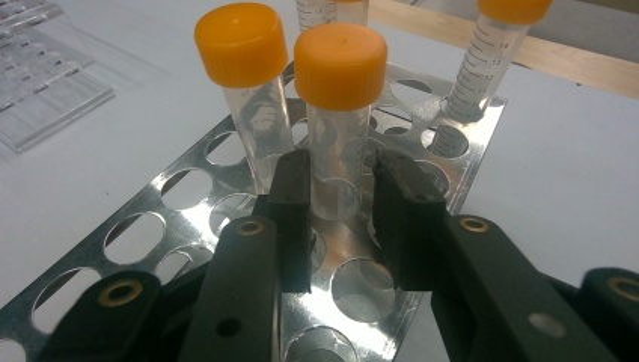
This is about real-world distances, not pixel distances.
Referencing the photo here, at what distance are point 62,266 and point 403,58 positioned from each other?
0.286 m

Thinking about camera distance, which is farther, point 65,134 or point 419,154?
point 65,134

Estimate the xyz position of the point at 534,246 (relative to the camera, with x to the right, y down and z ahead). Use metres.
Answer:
(0.120, 0.037, 0.182)

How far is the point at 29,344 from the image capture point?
0.256 ft

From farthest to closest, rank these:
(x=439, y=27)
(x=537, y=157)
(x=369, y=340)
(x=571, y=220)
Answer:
(x=439, y=27), (x=537, y=157), (x=571, y=220), (x=369, y=340)

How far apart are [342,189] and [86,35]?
1.228ft

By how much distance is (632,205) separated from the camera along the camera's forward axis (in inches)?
7.76

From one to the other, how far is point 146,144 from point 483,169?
235 mm

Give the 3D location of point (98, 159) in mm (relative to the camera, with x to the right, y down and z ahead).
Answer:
(-154, -15, 228)

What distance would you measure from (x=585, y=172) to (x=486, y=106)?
13.4 cm

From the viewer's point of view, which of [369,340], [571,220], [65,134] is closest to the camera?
[369,340]

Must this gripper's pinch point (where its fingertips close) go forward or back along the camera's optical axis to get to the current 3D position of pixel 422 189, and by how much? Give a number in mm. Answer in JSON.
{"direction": "back", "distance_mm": 35}

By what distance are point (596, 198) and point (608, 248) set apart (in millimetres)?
35

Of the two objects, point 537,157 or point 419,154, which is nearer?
point 419,154

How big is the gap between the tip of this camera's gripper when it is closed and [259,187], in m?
0.030

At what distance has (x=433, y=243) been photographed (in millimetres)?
76

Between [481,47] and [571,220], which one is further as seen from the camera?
[571,220]

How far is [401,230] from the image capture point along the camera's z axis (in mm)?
77

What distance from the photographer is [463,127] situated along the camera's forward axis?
13.5 centimetres

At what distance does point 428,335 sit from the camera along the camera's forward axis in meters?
0.155

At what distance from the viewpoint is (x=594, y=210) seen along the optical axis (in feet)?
0.642

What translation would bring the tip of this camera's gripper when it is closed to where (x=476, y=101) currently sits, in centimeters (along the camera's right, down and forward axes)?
(5.5, -3.9, 2.0)

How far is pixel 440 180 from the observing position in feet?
0.389

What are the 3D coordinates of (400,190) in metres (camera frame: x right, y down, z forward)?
(0.019, 0.002, 0.078)

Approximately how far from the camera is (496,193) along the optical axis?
20.4 cm

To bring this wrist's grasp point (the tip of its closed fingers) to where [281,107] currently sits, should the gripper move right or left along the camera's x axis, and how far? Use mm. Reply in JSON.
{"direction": "left", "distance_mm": 18}
